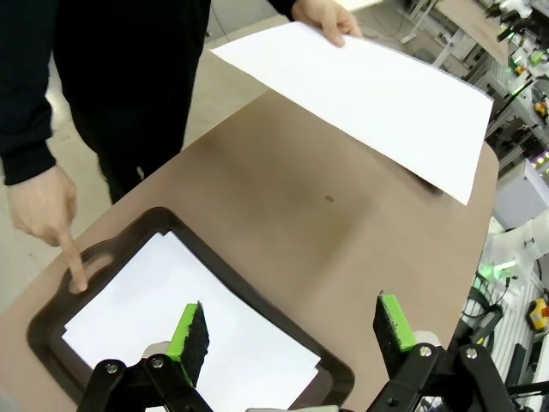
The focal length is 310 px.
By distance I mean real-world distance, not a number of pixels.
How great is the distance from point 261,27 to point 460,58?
8.303 feet

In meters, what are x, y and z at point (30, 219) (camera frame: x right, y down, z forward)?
(-0.274, 0.013, 0.276)

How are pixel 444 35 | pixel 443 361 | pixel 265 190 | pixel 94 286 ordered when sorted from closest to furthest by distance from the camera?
pixel 443 361
pixel 94 286
pixel 265 190
pixel 444 35

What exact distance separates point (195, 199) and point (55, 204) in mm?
223

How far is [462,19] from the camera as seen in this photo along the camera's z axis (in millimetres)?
1514

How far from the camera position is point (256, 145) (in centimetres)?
54.9

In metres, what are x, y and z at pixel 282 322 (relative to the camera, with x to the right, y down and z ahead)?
(0.015, 0.158, 0.408)

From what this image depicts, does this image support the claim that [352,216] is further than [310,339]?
Yes

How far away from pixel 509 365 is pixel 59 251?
178.9 cm

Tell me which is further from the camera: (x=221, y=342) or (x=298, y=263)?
(x=298, y=263)

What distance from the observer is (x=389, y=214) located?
1.842 ft

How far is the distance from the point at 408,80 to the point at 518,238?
67.6 cm

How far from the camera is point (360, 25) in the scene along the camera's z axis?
2.630 metres

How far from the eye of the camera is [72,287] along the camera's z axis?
354 millimetres

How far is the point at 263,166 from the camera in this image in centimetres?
53.2

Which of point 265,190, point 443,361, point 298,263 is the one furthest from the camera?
point 265,190

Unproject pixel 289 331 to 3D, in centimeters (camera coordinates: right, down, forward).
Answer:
(2.4, 17.3, 40.9)

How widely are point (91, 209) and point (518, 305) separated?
1775mm

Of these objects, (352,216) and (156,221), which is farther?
(352,216)

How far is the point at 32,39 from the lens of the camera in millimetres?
230

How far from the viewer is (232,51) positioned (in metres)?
0.343

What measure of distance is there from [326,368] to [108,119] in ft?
2.083

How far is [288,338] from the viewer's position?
41.2 cm
